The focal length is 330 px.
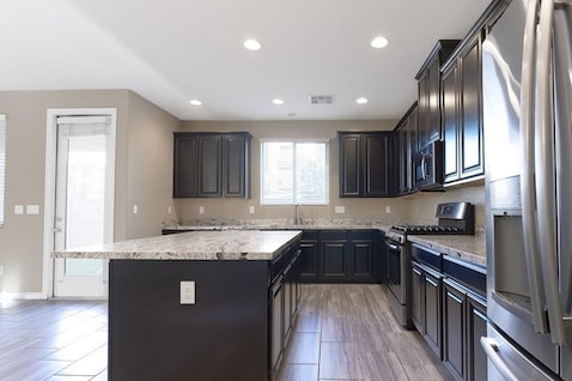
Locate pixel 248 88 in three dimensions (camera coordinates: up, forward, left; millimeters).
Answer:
(1295, 4282, 448)

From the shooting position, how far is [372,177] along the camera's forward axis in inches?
208

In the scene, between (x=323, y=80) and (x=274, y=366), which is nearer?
(x=274, y=366)

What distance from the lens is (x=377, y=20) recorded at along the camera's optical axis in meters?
2.65

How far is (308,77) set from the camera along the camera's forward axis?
3.86m

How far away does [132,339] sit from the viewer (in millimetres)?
1950

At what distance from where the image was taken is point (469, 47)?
91.8 inches

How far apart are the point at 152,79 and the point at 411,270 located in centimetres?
366

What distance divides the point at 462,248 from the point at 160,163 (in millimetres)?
4651

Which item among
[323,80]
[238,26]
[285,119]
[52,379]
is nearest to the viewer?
[52,379]

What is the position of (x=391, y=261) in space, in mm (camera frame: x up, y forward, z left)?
(-800, 3510, -1199)

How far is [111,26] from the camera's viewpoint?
9.96ft

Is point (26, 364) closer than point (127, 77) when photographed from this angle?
Yes

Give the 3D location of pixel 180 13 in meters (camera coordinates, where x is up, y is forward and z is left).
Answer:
(1.40, 2.76, 0.82)

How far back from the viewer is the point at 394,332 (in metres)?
2.89

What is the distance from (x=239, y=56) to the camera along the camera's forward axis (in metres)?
3.43

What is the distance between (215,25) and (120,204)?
2.66m

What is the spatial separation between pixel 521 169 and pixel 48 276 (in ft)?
17.8

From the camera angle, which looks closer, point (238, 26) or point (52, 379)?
point (52, 379)

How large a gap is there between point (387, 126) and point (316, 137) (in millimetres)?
1242

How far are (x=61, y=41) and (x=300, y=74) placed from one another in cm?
230

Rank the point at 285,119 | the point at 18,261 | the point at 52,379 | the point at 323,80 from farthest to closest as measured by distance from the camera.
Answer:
the point at 285,119, the point at 18,261, the point at 323,80, the point at 52,379

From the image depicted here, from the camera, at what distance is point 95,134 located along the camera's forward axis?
466 cm
